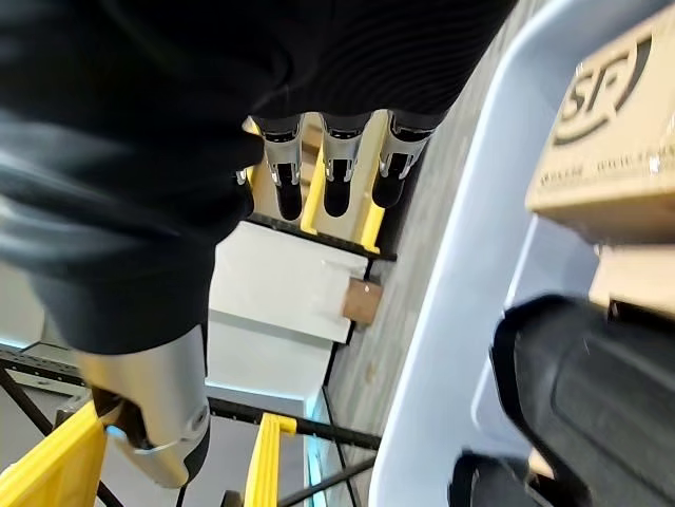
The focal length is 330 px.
(1) Tell me if point column 80, row 445 is farther away than point column 427, row 342.
Solution: No.
(2) Point column 616, row 70 or point column 104, row 186: which one is nearer the camera?
Solution: Point column 104, row 186.
(3) Depth estimate for point column 122, row 408, please.
Solution: 8.1 centimetres.
(4) How far into the scene is point column 161, row 314, counting from the camera?
Solution: 7.1 centimetres.
(5) Measure the straight-line distance from point column 104, row 186 to point column 122, row 408.
Solution: 5.7 centimetres.
(6) depth of point column 149, row 281
Solution: 6.5 centimetres.
